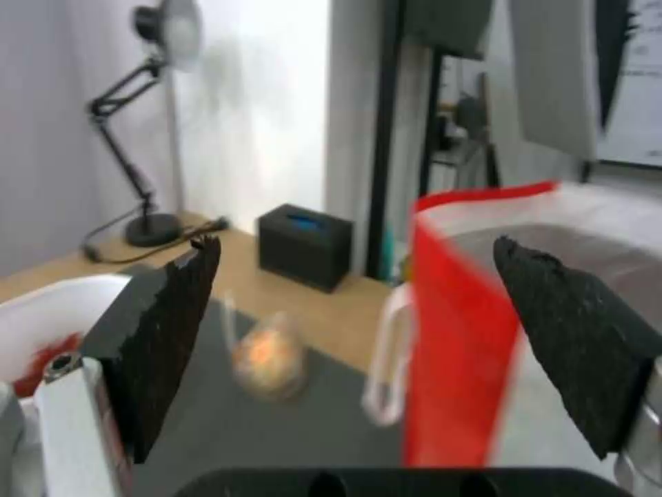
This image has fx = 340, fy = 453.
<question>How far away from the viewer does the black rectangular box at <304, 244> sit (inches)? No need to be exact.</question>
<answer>29 in</answer>
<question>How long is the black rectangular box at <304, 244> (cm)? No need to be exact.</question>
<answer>22 cm</answer>
